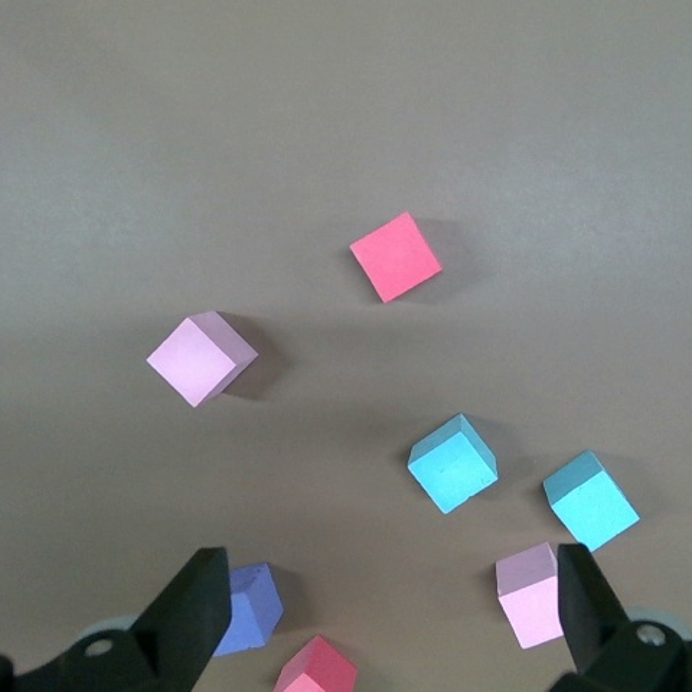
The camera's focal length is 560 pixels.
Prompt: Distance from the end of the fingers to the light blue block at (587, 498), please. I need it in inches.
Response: 15.0 inches.

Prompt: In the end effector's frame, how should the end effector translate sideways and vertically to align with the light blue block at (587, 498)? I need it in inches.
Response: Right by 6.1 inches, then down by 4.5 inches.

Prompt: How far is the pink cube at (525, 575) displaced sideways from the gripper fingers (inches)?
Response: Right by 4.1 inches.

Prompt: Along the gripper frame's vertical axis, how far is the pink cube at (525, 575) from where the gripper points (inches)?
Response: Down by 8.0 inches.

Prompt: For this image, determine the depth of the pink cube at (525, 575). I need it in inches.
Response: 21.2 inches.

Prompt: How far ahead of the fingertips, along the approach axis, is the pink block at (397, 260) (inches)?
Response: 13.2 inches.

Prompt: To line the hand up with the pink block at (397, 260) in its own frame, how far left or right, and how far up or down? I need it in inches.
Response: Left by 0.6 inches, then up by 3.9 inches.

